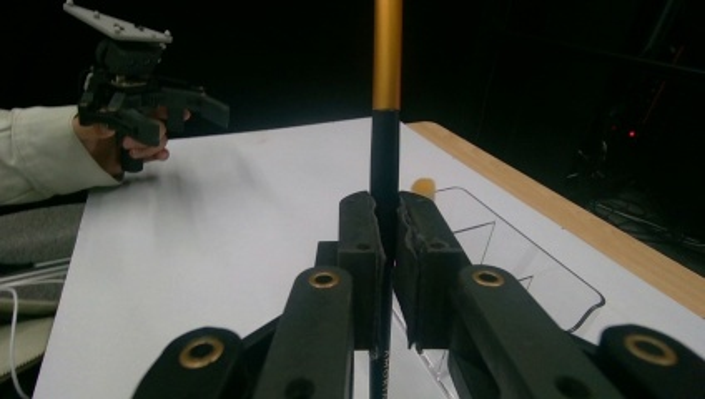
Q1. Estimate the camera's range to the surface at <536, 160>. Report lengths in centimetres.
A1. 158.2 centimetres

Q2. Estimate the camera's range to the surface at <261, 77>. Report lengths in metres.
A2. 1.164 metres

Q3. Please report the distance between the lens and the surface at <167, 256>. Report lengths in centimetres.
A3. 34.9 centimetres

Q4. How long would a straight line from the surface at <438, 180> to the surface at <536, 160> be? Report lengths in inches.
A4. 50.5 inches

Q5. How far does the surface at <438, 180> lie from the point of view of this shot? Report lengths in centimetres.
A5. 50.9 centimetres

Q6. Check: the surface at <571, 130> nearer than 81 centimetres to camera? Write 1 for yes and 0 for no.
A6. 0

